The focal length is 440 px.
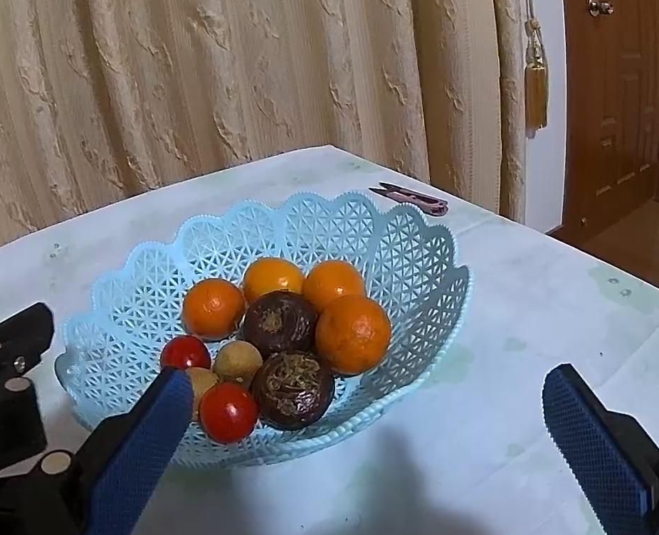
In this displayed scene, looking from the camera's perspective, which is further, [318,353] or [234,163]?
[234,163]

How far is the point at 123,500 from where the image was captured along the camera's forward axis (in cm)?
7.1

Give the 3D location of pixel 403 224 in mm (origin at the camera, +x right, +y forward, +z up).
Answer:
(44, 262, 26)

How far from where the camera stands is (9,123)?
0.550 m

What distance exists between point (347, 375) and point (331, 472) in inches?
2.29

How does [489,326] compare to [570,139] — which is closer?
[489,326]

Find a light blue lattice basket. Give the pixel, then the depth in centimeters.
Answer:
(412,245), 25.4 centimeters

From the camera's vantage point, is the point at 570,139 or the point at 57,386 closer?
the point at 57,386

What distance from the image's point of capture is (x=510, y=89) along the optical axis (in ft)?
2.812

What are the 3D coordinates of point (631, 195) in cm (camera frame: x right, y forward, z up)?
(141.0, 167.7, 32.8)

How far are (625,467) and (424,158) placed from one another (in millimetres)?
871

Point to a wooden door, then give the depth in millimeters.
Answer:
(611, 31), 1205 millimeters

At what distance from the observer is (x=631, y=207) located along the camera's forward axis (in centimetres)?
172.2

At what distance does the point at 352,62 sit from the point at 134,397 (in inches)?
29.20

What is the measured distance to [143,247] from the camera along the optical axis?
10.85 inches

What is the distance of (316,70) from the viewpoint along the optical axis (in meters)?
0.768

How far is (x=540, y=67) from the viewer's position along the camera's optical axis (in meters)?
1.056

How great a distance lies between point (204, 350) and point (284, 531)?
11.0cm

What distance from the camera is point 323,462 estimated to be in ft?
0.602
